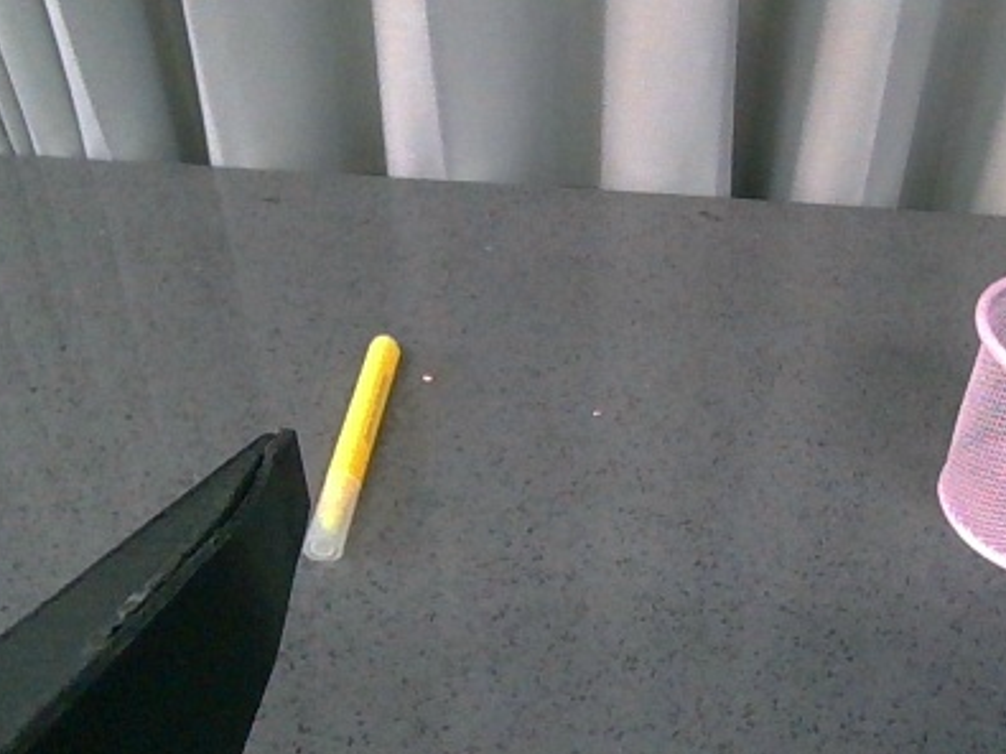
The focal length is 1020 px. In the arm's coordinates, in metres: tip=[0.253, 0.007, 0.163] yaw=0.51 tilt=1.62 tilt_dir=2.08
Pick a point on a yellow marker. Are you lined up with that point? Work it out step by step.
Yellow marker: at (332, 523)
Spot straight below the gripper: below the picture
Error right in the picture ≈ -0.113 m
Error up in the picture ≈ 0.234 m
Picture right, in the arm's axes = (cos(yaw), sin(yaw)) = (cos(0.51), sin(0.51)) = (0.873, 0.488)
Picture up, in the arm's axes = (-sin(yaw), cos(yaw)) = (-0.488, 0.873)
Move = error right × picture right + error up × picture up = -0.113 × (0.873, 0.488) + 0.234 × (-0.488, 0.873) = (-0.213, 0.149) m
New position = tip + move = (0.253, 0.007) + (-0.213, 0.149) = (0.040, 0.156) m
Length of the move = √((-0.213)² + 0.149²) = 0.260 m
Lined up (within 0.02 m)? 0.260 ≥ 0.02, so no
